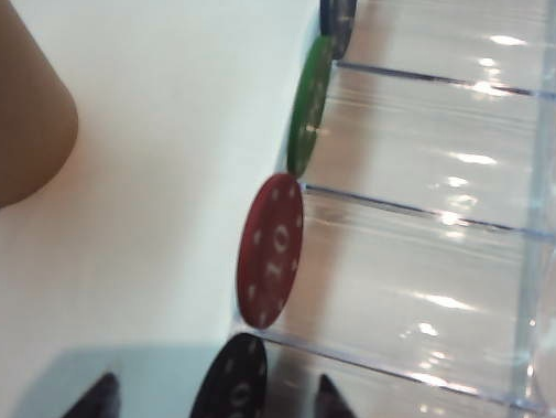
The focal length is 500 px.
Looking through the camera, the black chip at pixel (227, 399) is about 10 cm away.
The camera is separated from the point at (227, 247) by 15 cm.
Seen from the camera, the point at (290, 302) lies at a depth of 14 cm.
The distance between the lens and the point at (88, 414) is 8 cm.
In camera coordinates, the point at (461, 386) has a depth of 13 cm.
